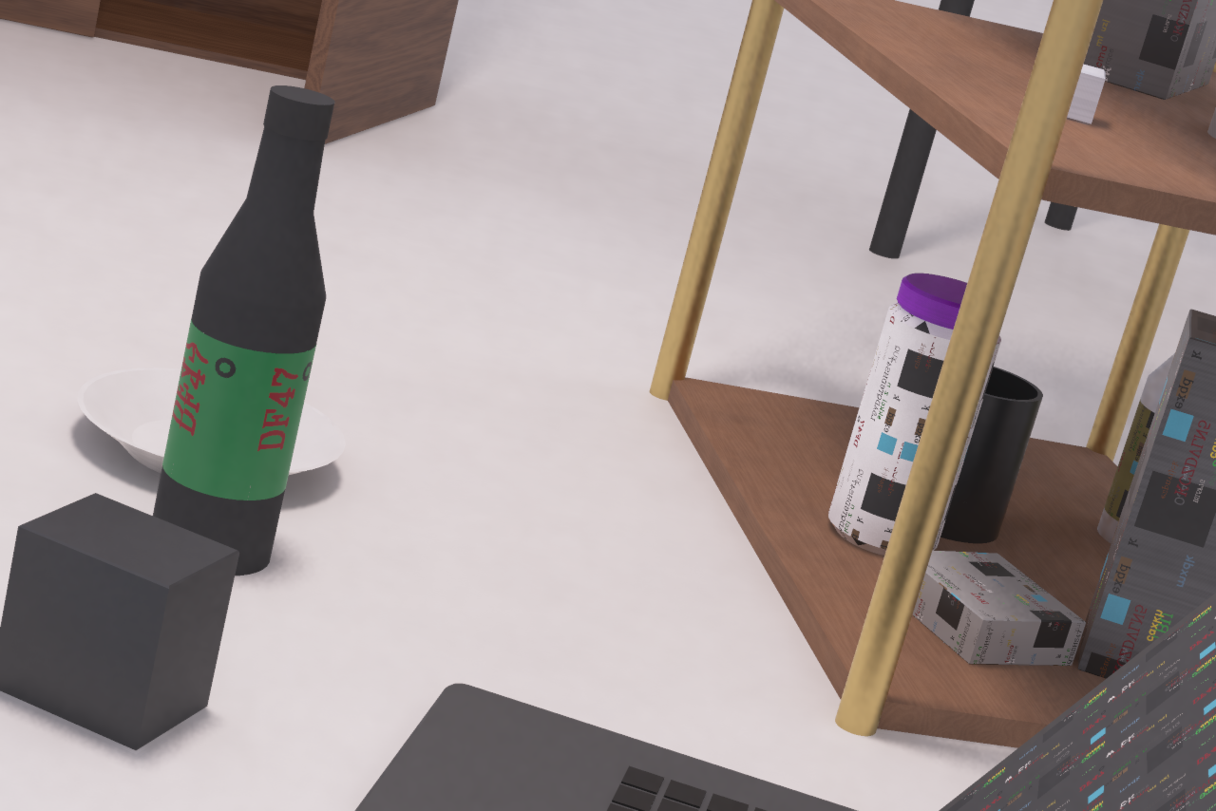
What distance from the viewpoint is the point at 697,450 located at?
1470mm

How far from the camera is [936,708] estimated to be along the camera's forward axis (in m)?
1.15

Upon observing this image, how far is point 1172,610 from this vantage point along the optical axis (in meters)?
1.22

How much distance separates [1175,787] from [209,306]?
0.50m

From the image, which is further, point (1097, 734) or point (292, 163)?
point (292, 163)

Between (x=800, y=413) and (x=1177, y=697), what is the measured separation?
0.66 metres

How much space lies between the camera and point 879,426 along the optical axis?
4.308 ft

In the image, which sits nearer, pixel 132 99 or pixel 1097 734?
pixel 1097 734

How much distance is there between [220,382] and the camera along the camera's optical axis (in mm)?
1097

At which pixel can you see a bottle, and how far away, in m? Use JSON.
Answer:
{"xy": [252, 345], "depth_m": 1.090}

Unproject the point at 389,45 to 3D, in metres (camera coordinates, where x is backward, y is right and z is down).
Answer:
(-2.055, -0.190, -0.314)

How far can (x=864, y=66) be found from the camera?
1287mm

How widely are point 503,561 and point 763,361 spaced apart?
50.8 centimetres

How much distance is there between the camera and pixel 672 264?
74.54 inches

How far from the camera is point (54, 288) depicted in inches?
57.79

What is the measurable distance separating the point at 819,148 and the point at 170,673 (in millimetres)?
1645

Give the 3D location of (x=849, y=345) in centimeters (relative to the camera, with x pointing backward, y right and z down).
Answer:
(-179.4, 18.4, -4.6)

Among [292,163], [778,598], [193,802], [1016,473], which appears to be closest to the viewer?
[193,802]
